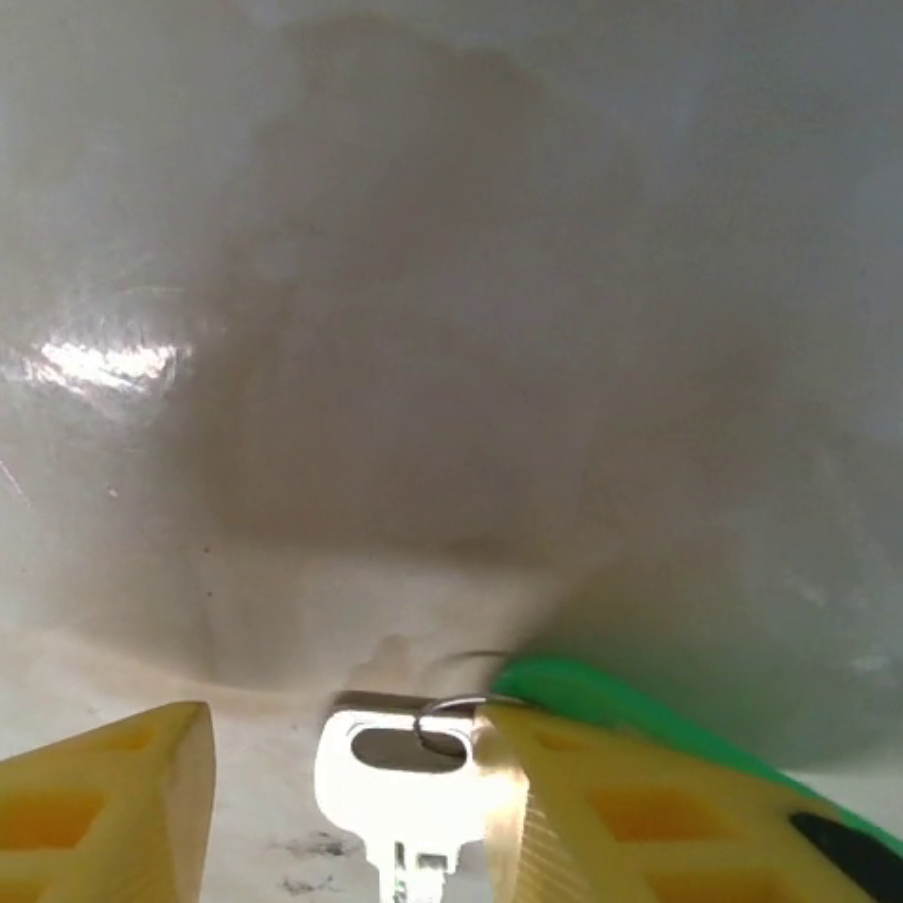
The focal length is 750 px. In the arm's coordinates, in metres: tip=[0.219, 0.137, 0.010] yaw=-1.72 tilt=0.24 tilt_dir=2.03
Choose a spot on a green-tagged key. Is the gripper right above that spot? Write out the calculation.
Green-tagged key: pixel (389, 792)
Spot straight below the gripper: (352, 711)
Error right in the picture ~ 0.006 m
Error up in the picture ~ -0.011 m
Picture right, in the arm's axes = (cos(yaw), sin(yaw)) = (cos(-1.72), sin(-1.72)) = (-0.149, -0.989)
Picture up, in the arm's axes = (-sin(yaw), cos(yaw)) = (0.989, -0.149)
Move = error right * picture right + error up * picture up = 0.006 * (-0.149, -0.989) + (-0.011) * (0.989, -0.149) = (-0.012, -0.004) m
Goal = tip + move = (0.219, 0.137) + (-0.012, -0.004) = (0.207, 0.133) m
Distance to move = sqrt((-0.012)**2 + (-0.004)**2) = 0.013 m
Lined up (within 0.02 m)? 0.013 < 0.02, so yes
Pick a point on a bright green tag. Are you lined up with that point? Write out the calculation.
Bright green tag: pixel (645, 723)
Spot straight below the gripper: (352, 711)
Error right in the picture ~ 0.034 m
Error up in the picture ~ 0.009 m
Picture right, in the arm's axes = (cos(yaw), sin(yaw)) = (cos(-1.72), sin(-1.72)) = (-0.149, -0.989)
Picture up, in the arm's axes = (-sin(yaw), cos(yaw)) = (0.989, -0.149)
Move = error right * picture right + error up * picture up = 0.034 * (-0.149, -0.989) + 0.009 * (0.989, -0.149) = (0.004, -0.035) m
Goal = tip + move = (0.219, 0.137) + (0.004, -0.035) = (0.223, 0.102) m
Distance to move = sqrt(0.004**2 + (-0.035)**2) = 0.035 m
Lined up (within 0.02 m)? 0.035 >= 0.02, so no
